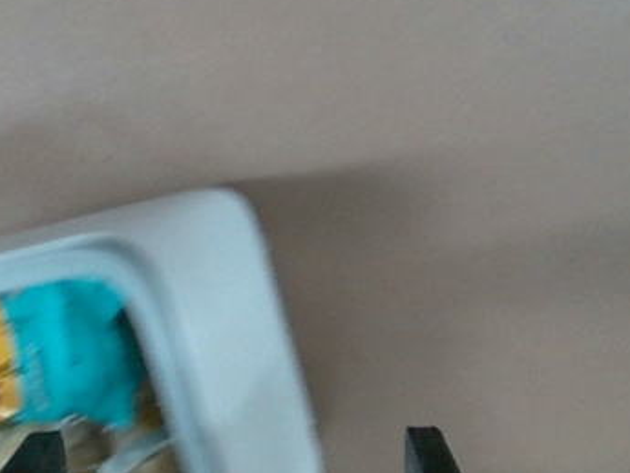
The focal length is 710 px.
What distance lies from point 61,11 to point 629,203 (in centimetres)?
23.6

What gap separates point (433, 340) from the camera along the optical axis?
11.32 inches

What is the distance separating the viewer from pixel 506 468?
11.57 inches

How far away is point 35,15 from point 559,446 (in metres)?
0.28

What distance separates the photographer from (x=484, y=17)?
257 mm

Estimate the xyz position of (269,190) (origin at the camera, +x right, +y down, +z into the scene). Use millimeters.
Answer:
(-19, -19, 286)

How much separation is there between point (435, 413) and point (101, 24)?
210mm

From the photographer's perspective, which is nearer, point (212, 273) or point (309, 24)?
point (212, 273)

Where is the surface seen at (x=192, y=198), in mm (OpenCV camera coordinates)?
(-47, -15, 267)

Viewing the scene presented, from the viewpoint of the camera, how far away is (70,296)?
0.673ft

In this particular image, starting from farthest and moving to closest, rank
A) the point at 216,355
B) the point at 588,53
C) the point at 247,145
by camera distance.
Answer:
1. the point at 247,145
2. the point at 588,53
3. the point at 216,355

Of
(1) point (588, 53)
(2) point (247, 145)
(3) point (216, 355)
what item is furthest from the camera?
(2) point (247, 145)

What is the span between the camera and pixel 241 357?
9.29 inches

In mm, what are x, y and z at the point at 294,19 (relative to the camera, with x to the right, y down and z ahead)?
(-8, -84, 268)

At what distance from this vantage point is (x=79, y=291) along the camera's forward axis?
0.20 m

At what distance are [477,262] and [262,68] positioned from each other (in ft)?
0.37

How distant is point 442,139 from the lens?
0.27 m

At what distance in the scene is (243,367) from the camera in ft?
0.77

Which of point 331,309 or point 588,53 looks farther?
point 331,309

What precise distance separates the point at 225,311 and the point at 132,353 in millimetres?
33

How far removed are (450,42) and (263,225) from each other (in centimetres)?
10.2

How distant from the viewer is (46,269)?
0.594 feet

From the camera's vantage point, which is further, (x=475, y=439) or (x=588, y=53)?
(x=475, y=439)
